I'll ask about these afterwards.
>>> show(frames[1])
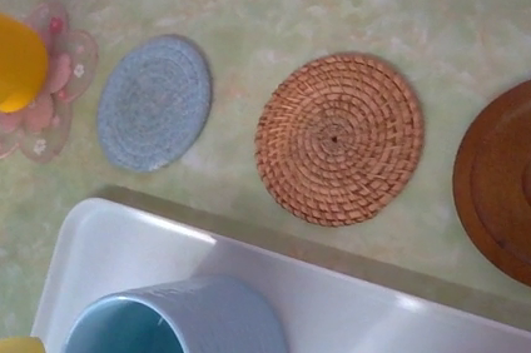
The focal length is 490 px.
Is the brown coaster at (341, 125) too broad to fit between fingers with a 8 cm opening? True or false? true
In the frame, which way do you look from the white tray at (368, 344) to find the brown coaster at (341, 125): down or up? up
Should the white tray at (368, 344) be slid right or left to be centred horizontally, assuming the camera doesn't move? left
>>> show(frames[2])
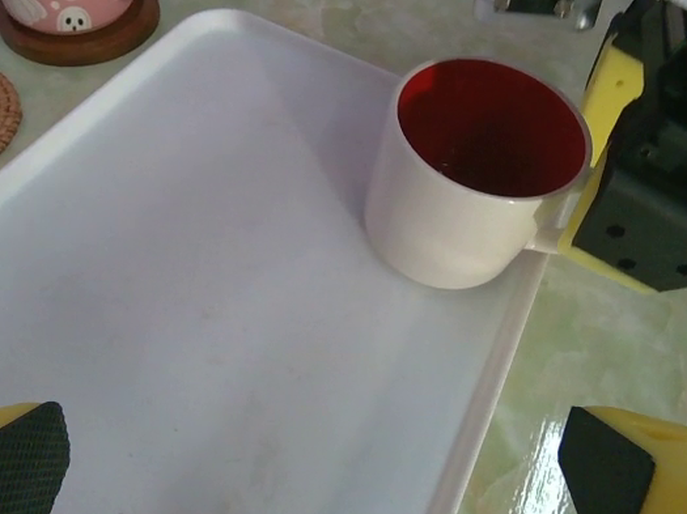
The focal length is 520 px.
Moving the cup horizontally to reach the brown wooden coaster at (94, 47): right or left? left
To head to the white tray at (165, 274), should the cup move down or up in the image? down
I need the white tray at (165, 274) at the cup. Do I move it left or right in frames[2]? right
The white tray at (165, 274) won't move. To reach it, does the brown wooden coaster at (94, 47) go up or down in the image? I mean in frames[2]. down
